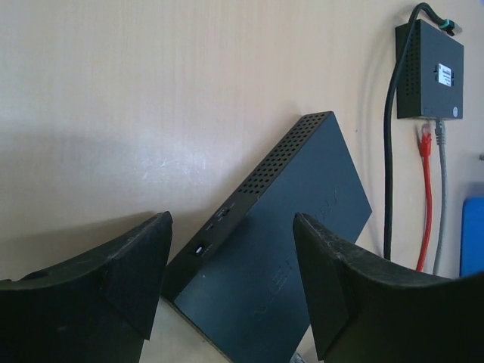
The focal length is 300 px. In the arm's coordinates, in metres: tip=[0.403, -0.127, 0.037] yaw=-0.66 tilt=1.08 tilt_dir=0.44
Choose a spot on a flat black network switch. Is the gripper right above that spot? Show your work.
Flat black network switch: at (302, 197)
Going straight down, the gripper lands at: (209, 215)
Offset right in the image ≈ 0.057 m
Offset up in the image ≈ 0.009 m
Image right, in the arm's axes = (cos(yaw), sin(yaw)) = (cos(-0.66), sin(-0.66)) = (0.790, -0.613)
Image up, in the arm's axes = (-sin(yaw), cos(yaw)) = (0.613, 0.790)
Move = offset right * image right + offset up * image up = 0.057 * (0.790, -0.613) + 0.009 * (0.613, 0.790) = (0.051, -0.028) m
Goal = tip + move = (0.403, -0.127) + (0.051, -0.028) = (0.454, -0.155) m
Distance to move = sqrt(0.051^2 + (-0.028)^2) = 0.058 m
Lined up (within 0.02 m)? 0.058 >= 0.02, so no
